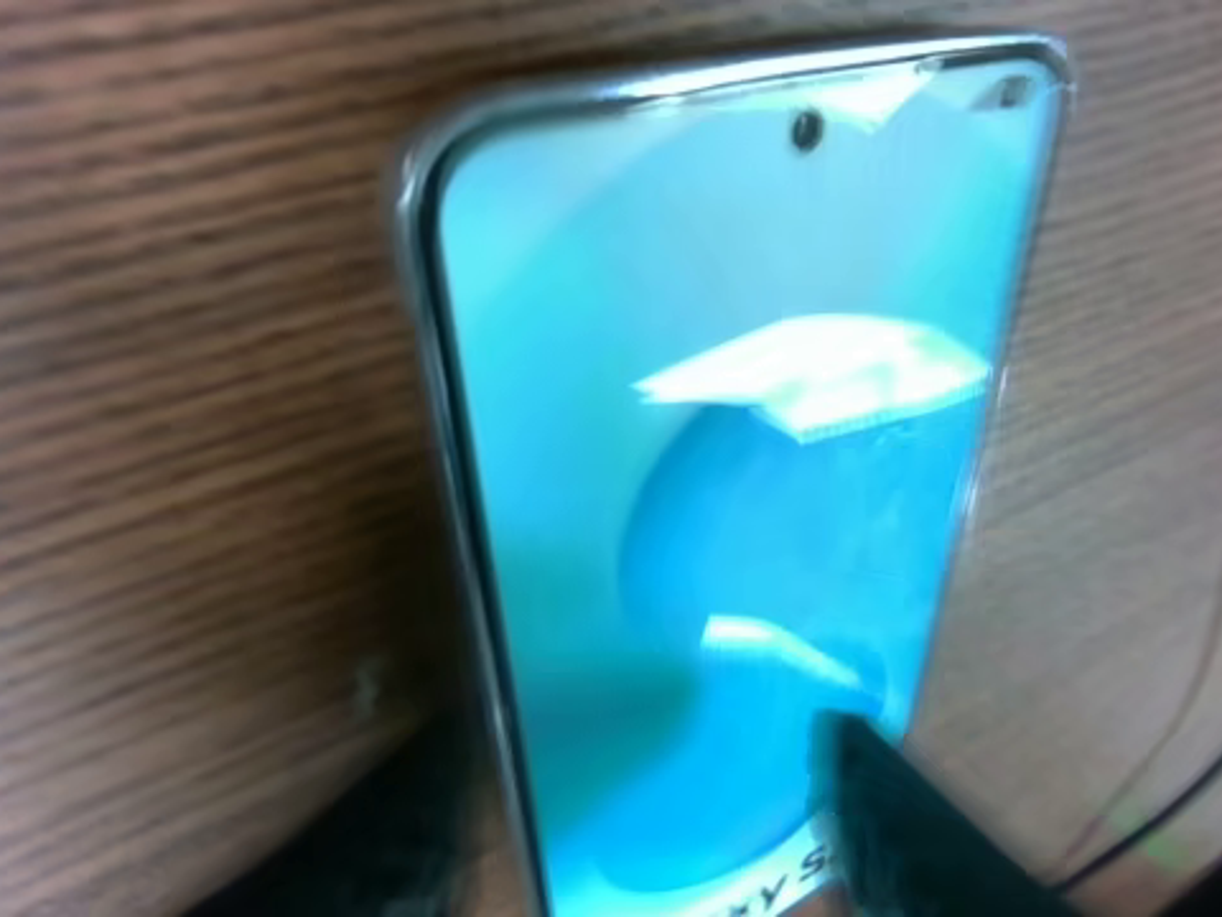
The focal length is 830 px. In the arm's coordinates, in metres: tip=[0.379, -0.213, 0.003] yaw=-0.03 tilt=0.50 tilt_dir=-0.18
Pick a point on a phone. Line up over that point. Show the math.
Phone: at (714, 240)
Going straight down, the gripper lands at: (622, 707)
Gap right in the picture: about 0.009 m
Gap up in the picture: about 0.057 m
Picture right, in the arm's axes = (cos(yaw), sin(yaw)) = (cos(-0.03), sin(-0.03)) = (1.000, -0.030)
Picture up, in the arm's axes = (-sin(yaw), cos(yaw)) = (0.030, 1.000)
Move = gap right * picture right + gap up * picture up = 0.009 * (1.000, -0.030) + 0.057 * (0.030, 1.000) = (0.011, 0.057) m
Target = tip + move = (0.379, -0.213) + (0.011, 0.057) = (0.390, -0.156) m
Length of the move = sqrt(0.011^2 + 0.057^2) = 0.058 m
Already lined up (within 0.02 m)? 0.058 >= 0.02, so no
